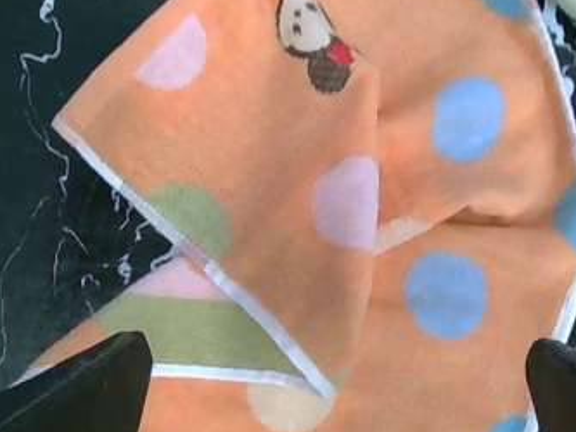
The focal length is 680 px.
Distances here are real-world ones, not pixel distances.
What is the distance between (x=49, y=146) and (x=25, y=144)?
0.036 ft

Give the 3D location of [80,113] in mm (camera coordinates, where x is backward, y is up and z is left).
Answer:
(-329, 48, 97)

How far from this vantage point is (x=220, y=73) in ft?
1.102

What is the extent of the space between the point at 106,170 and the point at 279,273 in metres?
0.099

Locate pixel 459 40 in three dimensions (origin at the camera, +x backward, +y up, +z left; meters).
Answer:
(-0.340, 0.088, -0.087)

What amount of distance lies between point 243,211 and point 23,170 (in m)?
0.105

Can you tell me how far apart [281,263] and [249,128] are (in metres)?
0.074

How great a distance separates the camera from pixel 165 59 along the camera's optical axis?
0.334 metres

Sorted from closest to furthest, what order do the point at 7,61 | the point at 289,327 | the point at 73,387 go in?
the point at 73,387 < the point at 289,327 < the point at 7,61

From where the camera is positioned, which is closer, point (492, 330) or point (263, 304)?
point (263, 304)

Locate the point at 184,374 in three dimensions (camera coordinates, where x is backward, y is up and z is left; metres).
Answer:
(-0.315, -0.074, 0.048)

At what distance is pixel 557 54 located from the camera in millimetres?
355

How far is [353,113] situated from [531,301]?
129 mm

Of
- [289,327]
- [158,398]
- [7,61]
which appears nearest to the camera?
[289,327]

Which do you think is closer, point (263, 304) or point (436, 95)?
point (263, 304)

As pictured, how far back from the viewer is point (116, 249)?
12.87 inches

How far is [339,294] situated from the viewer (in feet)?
0.901

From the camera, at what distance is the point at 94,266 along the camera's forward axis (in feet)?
1.066

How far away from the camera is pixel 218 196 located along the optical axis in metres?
0.327

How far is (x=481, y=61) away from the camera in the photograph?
338 millimetres

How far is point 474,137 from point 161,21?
163 millimetres

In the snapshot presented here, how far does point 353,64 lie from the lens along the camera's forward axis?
320 millimetres

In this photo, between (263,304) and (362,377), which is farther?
(362,377)
